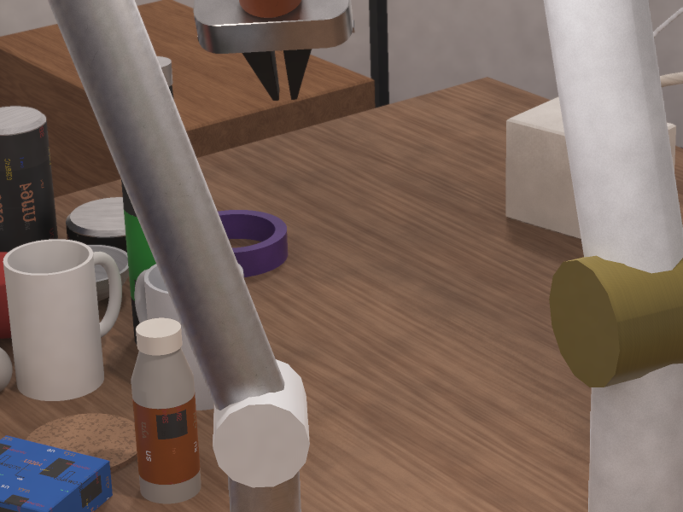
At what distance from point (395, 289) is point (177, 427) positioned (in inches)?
14.68

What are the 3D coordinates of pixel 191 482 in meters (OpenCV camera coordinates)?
(-0.102, 0.155, 1.309)

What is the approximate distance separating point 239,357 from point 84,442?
0.292 m

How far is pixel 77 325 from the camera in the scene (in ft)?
4.695

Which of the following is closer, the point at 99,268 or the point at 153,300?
the point at 153,300

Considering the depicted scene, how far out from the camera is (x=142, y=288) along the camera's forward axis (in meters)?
1.475

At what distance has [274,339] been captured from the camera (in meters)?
1.534

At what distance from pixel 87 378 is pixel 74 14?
1.550 feet

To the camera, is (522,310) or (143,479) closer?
(143,479)

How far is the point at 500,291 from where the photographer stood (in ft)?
5.260

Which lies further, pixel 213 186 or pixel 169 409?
pixel 213 186

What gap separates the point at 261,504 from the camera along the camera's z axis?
1167mm

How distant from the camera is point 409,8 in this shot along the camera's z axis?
14.774 feet

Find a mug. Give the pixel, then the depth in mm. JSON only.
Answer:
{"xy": [58, 317], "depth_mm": 1421}

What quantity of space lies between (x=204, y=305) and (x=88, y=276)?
336 mm

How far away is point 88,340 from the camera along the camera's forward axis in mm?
1444

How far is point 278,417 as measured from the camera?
3.718 feet

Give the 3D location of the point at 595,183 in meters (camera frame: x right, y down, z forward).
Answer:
(0.143, -0.040, 1.076)
